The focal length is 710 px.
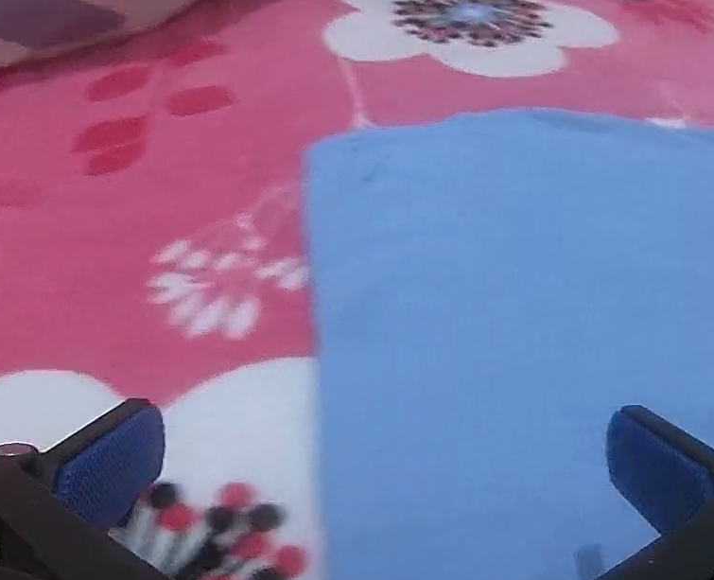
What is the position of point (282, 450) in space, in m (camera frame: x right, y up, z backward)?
(-0.023, -0.049, -0.214)

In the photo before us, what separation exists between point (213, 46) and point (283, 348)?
1.125 ft

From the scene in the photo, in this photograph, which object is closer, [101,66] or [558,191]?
[558,191]

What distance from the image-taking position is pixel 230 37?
1.717 feet

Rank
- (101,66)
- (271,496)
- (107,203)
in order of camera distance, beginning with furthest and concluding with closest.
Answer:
(101,66), (107,203), (271,496)

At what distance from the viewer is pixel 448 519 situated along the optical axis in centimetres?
18.0

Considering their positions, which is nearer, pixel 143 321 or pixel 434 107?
pixel 143 321

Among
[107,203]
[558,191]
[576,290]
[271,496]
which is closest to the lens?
[271,496]

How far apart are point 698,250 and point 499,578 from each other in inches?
6.54

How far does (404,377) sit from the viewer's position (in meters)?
0.222

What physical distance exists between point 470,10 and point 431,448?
44.8cm

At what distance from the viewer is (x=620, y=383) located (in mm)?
212

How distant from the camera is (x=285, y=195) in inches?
13.34

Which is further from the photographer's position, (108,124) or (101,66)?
(101,66)

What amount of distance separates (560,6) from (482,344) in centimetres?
44.1

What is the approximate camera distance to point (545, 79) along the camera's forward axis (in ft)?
1.447

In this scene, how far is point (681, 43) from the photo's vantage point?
1.664ft

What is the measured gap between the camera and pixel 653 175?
0.302 meters

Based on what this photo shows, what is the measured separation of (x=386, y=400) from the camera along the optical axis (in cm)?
21.5

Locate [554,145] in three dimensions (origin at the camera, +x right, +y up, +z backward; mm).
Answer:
(94, 68, -323)

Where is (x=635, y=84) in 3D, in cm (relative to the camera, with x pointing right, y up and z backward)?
(18.9, 13.8, -44.1)

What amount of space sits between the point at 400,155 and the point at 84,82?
0.274 m

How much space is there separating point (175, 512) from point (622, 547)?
0.407 ft
